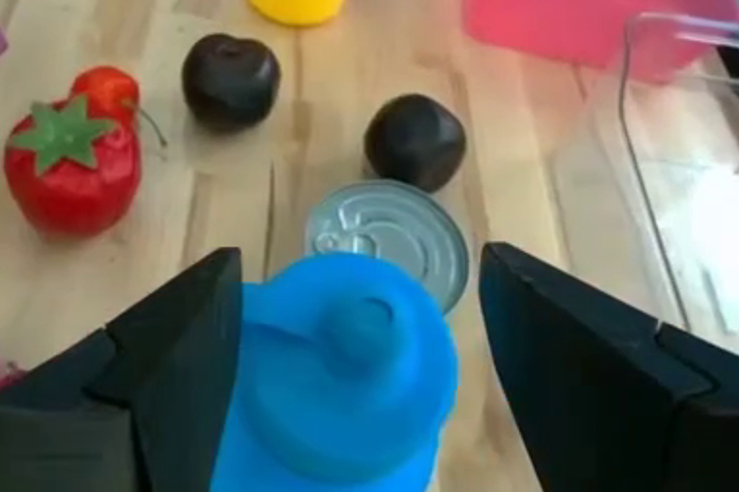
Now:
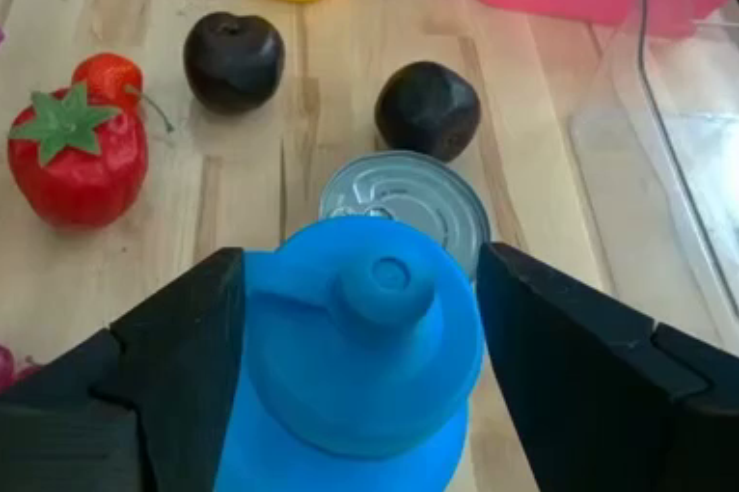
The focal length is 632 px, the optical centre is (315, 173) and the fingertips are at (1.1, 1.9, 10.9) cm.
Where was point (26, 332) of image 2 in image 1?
[12, 337]
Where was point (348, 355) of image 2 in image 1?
[332, 385]
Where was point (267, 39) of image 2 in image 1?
[264, 62]
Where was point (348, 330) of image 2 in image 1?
[332, 362]
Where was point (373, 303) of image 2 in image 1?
[356, 340]
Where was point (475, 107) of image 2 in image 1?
[461, 141]
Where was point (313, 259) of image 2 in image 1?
[301, 294]
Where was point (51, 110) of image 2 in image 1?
[50, 121]
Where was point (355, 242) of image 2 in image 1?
[340, 281]
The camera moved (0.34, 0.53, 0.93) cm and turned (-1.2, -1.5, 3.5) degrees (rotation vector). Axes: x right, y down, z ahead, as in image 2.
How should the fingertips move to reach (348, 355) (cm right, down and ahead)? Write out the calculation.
Same point in image 1: (332, 385)
Lens distortion: small
With the camera's turn undone = (332, 385) rotated by (1.2, 1.5, -3.5) degrees = (361, 369)
Disparity in y = 369 − 355 = 14 px
Pixels from centre = 369 − 173 = 196 px
Depth = (focal length × move down − pixels from centre × move ahead) / disparity = (632 × 0.53 − 196 × 0.93) / 14 = (334.96 − 182.28) / 14 = 152.68 / 14 = 10.9 cm
Right of the camera = (x − centre x) × depth / focal length = (348 − 315) × 10.9 / 632 = 0.6 cm
Down from the camera = (y − centre y) × depth / focal length = (355 − 173) × 10.9 / 632 = 3.1 cm
From the fingertips = (right, down, depth) − fingertips = (0.6, 3.1, 10.9) − (1.1, 1.9, 10.9) = (-0.5, 1.2, 0.0) cm
If I closed now, would that point be between the fingertips? maybe
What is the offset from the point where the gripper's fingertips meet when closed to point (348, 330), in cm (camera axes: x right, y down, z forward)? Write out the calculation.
Same point in image 1: (332, 362)
Lens distortion: small
With the camera's turn undone = (332, 362) rotated by (1.2, 1.5, -3.5) degrees = (359, 346)
Disparity in y = 346 − 330 = 16 px
Pixels from centre = 346 − 173 = 173 px
Depth = (focal length × move down − pixels from centre × move ahead) / disparity = (632 × 0.53 − 173 × 0.93) / 16 = (334.96 − 160.89) / 16 = 174.07 / 16 = 10.9 cm
Right of the camera = (x − centre x) × depth / focal length = (348 − 315) × 10.9 / 632 = 0.6 cm
Down from the camera = (y − centre y) × depth / focal length = (330 − 173) × 10.9 / 632 = 2.7 cm
From the fingertips = (right, down, depth) − fingertips = (0.6, 2.7, 10.9) − (1.1, 1.9, 10.9) = (-0.5, 0.8, 0.0) cm
If I closed now, would that point be between the fingertips? yes
